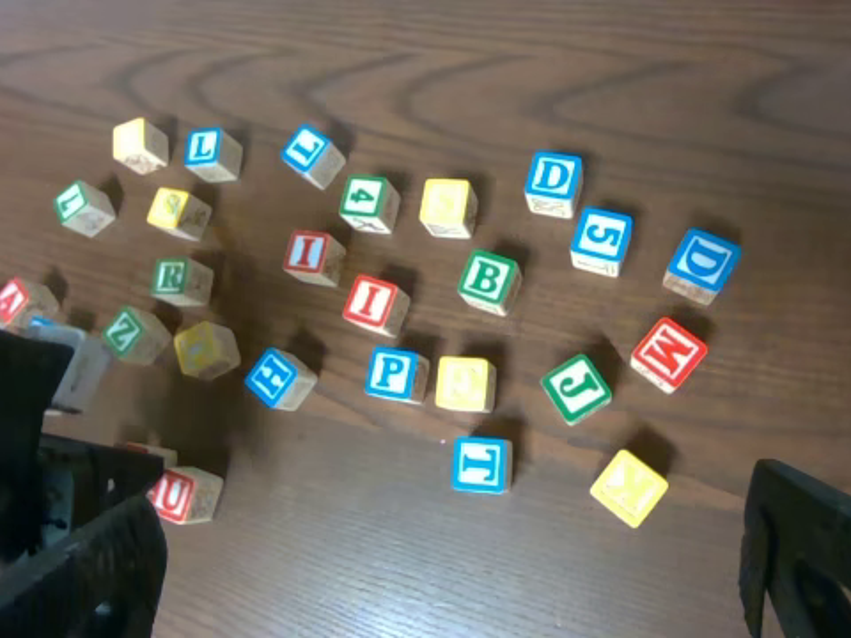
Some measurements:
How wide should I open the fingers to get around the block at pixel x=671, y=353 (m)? 0.030 m
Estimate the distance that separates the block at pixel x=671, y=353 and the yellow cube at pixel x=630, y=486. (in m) 0.075 m
